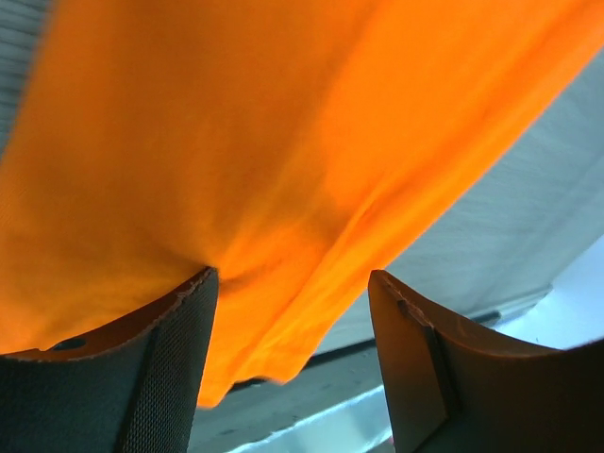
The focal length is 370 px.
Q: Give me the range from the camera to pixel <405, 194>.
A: I'd estimate 17.4 centimetres.
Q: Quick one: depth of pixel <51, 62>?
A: 7.7 centimetres, roughly.
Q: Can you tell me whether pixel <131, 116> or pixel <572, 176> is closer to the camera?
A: Pixel <131, 116>, I think.
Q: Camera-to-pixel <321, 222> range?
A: Looks like 15.6 centimetres.
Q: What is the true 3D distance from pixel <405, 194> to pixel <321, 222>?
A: About 4.6 centimetres.
